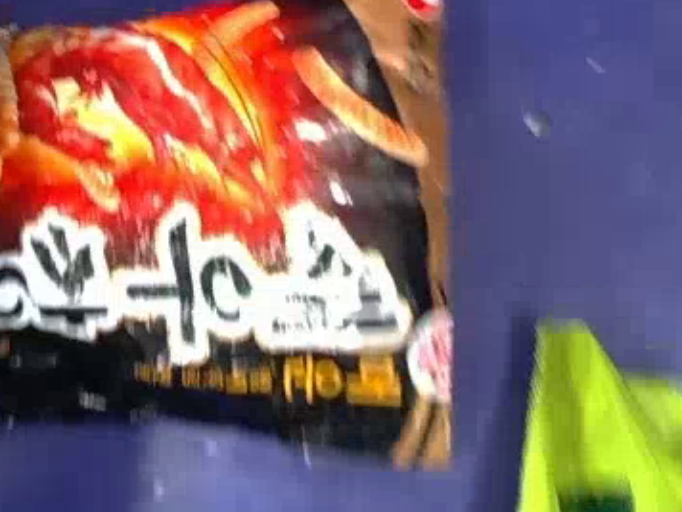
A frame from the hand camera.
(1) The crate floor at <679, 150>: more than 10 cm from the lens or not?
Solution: yes
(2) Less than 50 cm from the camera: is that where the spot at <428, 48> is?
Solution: yes
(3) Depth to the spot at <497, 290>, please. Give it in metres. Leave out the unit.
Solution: 0.267
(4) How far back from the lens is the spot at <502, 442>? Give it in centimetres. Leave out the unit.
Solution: 26.0
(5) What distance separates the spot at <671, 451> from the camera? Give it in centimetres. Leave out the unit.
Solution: 22.5
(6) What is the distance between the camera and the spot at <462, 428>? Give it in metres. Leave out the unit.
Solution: 0.262
